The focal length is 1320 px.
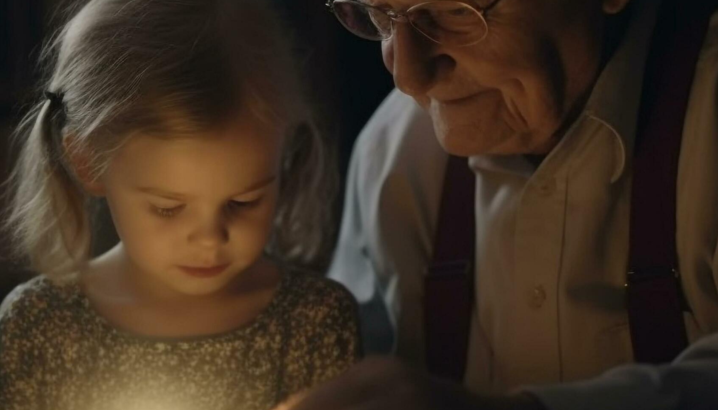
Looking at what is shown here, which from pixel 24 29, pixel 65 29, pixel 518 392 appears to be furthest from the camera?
pixel 24 29

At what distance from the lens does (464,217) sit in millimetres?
1306

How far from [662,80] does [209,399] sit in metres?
0.51

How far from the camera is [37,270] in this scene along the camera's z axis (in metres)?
1.34

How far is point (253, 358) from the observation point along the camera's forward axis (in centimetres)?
127

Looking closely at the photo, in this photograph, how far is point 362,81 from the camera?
8.00 feet

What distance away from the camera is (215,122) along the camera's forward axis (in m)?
1.17

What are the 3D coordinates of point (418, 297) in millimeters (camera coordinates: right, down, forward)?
(60, 94, 1347)

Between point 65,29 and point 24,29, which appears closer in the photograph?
point 65,29

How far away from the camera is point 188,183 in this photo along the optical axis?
1.16m

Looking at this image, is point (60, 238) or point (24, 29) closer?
point (60, 238)

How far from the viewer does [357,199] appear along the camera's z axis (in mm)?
1467

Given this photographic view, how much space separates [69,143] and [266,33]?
0.73ft

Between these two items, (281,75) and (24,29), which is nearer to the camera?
(281,75)

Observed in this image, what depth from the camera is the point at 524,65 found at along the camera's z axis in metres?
1.16

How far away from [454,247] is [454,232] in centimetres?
2

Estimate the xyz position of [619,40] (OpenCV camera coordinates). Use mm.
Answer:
(242, -153, 1232)

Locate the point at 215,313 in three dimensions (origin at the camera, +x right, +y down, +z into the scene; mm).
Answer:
(-139, 106, 1287)

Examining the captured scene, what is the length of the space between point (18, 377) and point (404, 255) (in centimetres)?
40

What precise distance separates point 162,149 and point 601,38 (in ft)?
1.35

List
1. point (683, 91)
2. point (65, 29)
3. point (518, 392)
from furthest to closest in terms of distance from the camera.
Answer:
point (65, 29), point (683, 91), point (518, 392)

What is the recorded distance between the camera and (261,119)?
1211 mm

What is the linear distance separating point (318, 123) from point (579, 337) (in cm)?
47
